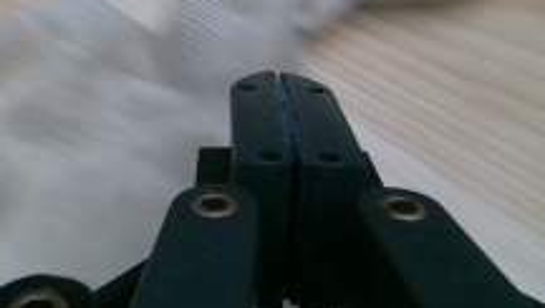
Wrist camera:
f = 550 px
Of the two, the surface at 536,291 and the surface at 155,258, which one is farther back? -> The surface at 536,291
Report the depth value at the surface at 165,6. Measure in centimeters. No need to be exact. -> 15 centimeters
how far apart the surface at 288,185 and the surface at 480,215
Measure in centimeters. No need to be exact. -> 8 centimeters
